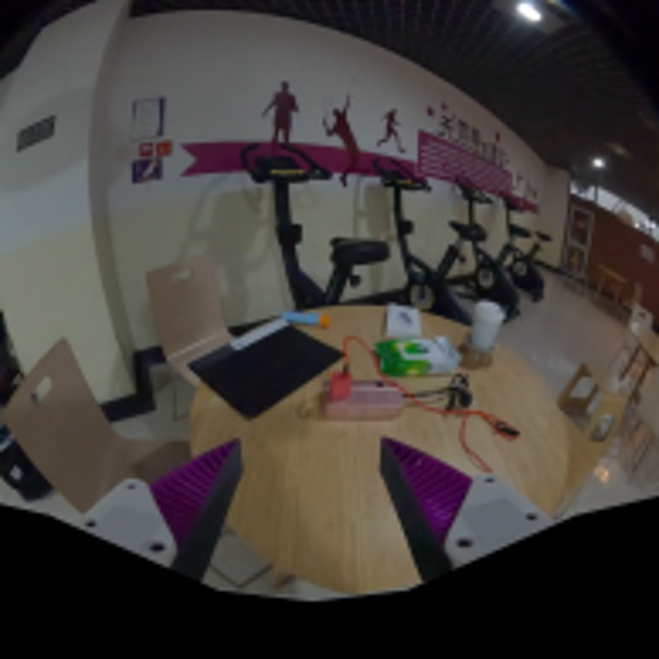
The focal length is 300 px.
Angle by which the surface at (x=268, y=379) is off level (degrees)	4
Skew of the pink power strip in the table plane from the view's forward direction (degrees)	86
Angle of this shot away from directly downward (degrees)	61
